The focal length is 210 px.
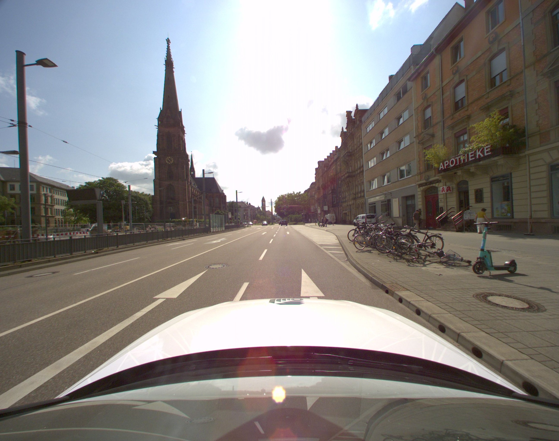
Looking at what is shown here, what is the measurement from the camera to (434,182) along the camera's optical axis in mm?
18635

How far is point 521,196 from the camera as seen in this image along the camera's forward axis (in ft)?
39.7

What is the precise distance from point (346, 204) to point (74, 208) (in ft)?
269

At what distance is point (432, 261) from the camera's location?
6.49 m

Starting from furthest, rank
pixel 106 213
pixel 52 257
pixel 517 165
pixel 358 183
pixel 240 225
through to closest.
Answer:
pixel 106 213, pixel 240 225, pixel 358 183, pixel 517 165, pixel 52 257

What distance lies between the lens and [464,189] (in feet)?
52.3

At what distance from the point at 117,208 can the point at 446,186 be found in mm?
89791

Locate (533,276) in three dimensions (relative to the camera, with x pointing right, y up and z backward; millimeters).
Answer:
(5513, -1241, -4613)

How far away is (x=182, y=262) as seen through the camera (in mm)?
7831

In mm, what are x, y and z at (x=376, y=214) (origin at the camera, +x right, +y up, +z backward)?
(13804, 725, -31130)

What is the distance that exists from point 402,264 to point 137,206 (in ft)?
304

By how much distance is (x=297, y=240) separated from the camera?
15651mm

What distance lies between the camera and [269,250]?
10440mm

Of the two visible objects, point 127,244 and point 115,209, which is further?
point 115,209

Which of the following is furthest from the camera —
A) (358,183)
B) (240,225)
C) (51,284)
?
(240,225)

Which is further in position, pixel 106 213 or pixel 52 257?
pixel 106 213

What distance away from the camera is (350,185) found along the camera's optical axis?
40833 mm

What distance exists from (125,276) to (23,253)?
6491 mm

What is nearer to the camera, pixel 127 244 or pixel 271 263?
pixel 271 263

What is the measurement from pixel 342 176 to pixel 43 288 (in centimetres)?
4336

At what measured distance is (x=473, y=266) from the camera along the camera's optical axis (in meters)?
4.88

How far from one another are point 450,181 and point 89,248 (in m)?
25.1

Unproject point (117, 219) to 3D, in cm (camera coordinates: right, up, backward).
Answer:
(-5660, 2, -7130)
